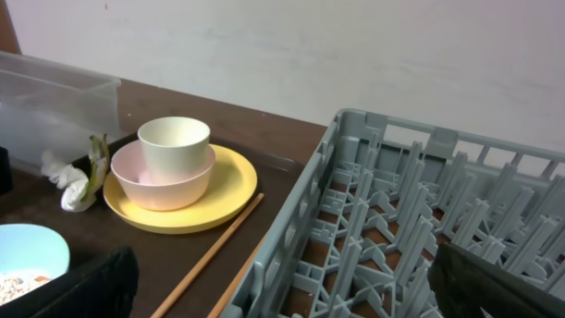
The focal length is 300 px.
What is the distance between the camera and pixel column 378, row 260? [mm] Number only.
306
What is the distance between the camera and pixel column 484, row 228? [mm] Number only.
368
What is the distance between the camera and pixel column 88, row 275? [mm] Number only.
71
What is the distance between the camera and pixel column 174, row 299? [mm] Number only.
251
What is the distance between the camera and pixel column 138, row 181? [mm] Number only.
354
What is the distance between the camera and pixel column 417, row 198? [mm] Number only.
307
